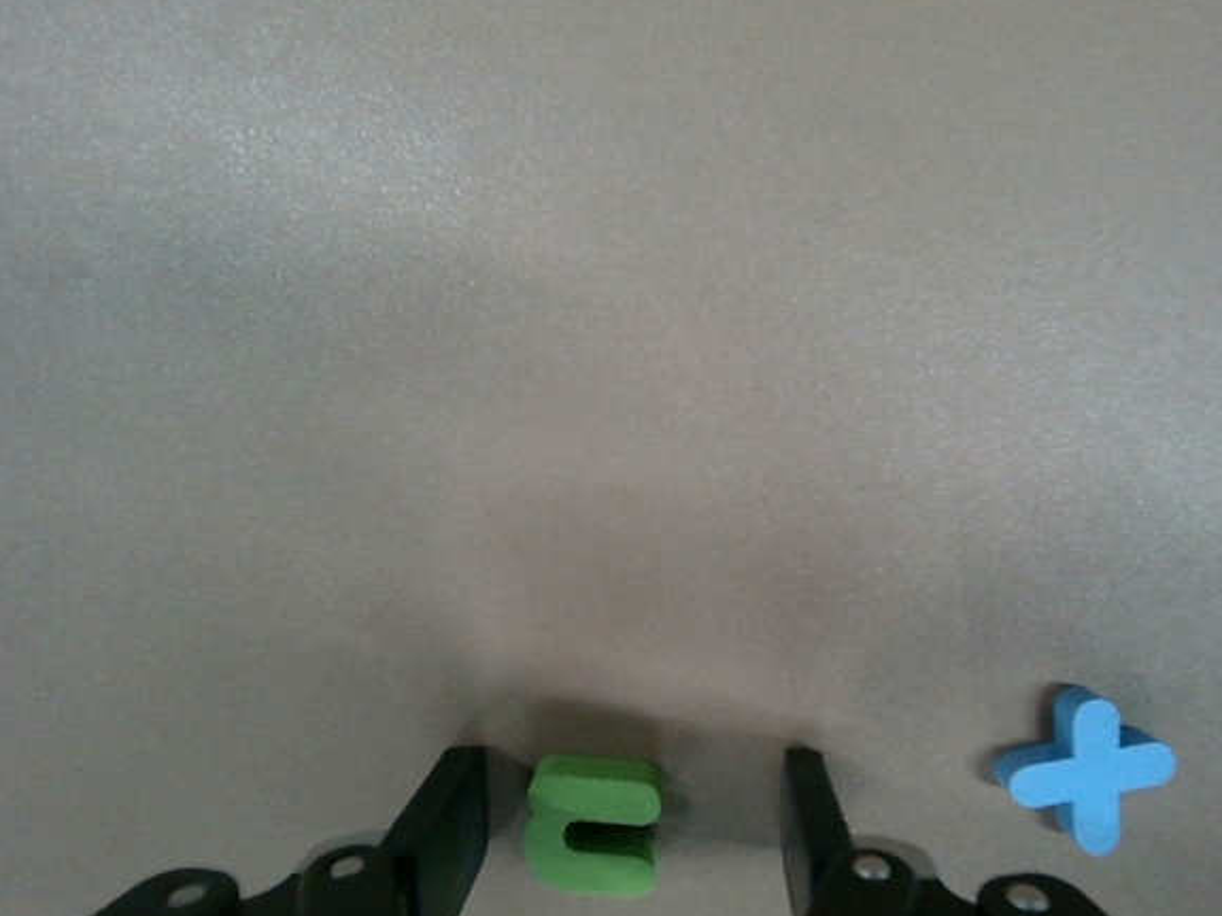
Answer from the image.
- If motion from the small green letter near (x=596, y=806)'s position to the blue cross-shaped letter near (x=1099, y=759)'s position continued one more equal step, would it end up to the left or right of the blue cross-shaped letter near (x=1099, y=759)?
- Right.
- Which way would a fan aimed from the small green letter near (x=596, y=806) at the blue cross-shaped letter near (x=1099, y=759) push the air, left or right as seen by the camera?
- Right.
